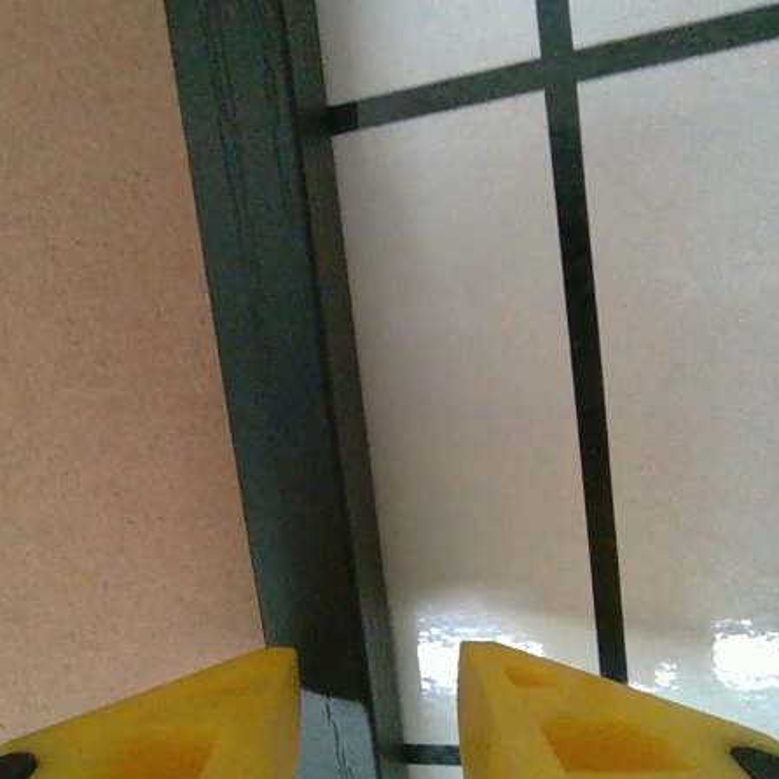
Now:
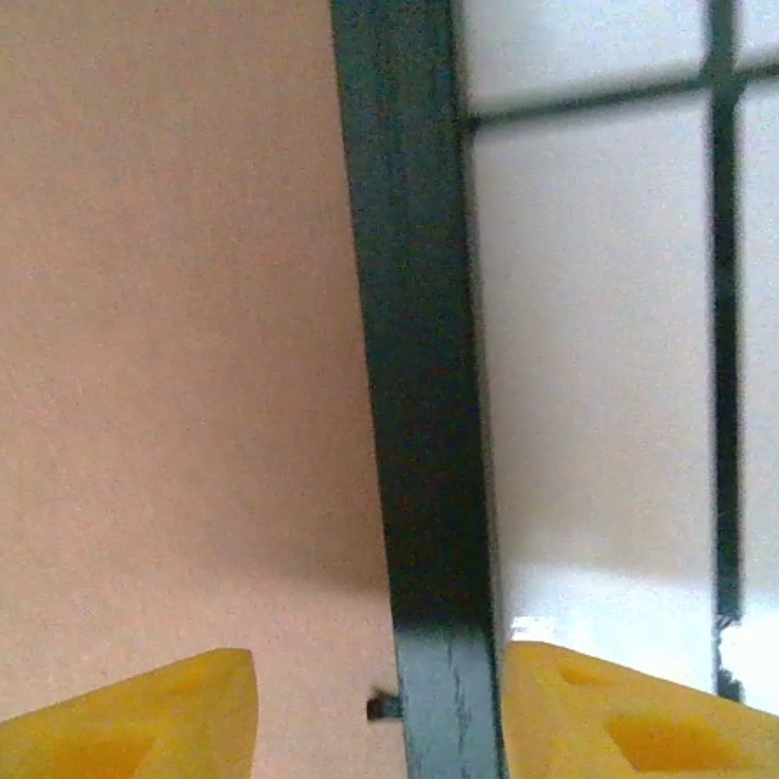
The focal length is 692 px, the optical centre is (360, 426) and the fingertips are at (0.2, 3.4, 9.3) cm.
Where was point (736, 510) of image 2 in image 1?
[610, 536]
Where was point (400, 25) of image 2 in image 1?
[237, 27]
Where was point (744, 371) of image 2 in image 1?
[603, 375]
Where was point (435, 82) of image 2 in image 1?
[276, 85]
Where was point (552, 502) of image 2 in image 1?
[436, 535]
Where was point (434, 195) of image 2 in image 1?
[282, 203]
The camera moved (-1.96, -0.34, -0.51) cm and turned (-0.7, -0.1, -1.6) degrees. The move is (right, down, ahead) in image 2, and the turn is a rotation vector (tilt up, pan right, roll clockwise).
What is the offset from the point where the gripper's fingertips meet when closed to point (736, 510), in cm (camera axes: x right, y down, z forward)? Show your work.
Match in image 1: (610, 536)
Lens distortion: small
With the camera's turn undone = (610, 536) rotated by (0.7, 0.1, 1.6) degrees = (608, 534)
Disparity in x = 608 - 736 = -128 px
Pixels from centre = 608 - 360 = 248 px
Depth = (focal length · move right - pixels from centre · move ahead) / disparity = (692 · (-1.96) - 248 · (-0.51)) / (-128) = (-1356.32 - (-126.48)) / (-128) = -1229.84 / (-128) = 9.6 cm
Right of the camera = (x - centre x) · depth / focal length = (736 - 360) · 9.6 / 692 = 5.2 cm
Down from the camera = (y - centre y) · depth / focal length = (510 - 426) · 9.6 / 692 = 1.2 cm
Offset = (right, down, depth) - fingertips = (5.2, 1.2, 9.6) - (0.2, 3.4, 9.3) = (5.0, -2.2, 0.3) cm
If I closed now, would that point be between the fingertips? no
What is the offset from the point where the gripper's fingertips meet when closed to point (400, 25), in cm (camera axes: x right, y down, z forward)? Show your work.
Match in image 1: (237, 27)
Lens distortion: small
With the camera's turn undone = (237, 27) rotated by (0.7, 0.1, 1.6) degrees = (249, 12)
Disparity in x = 249 - 400 = -151 px
Pixels from centre = 249 - 360 = -111 px
Depth = (focal length · move right - pixels from centre · move ahead) / disparity = (692 · (-1.96) - (-111) · (-0.51)) / (-151) = (-1356.32 - 56.61) / (-151) = -1412.93 / (-151) = 9.4 cm
Right of the camera = (x - centre x) · depth / focal length = (400 - 360) · 9.4 / 692 = 0.5 cm
Down from the camera = (y - centre y) · depth / focal length = (25 - 426) · 9.4 / 692 = -5.4 cm
Offset = (right, down, depth) - fingertips = (0.5, -5.4, 9.4) - (0.2, 3.4, 9.3) = (0.3, -8.8, 0.1) cm
If I closed now, would that point be between the fingertips? no
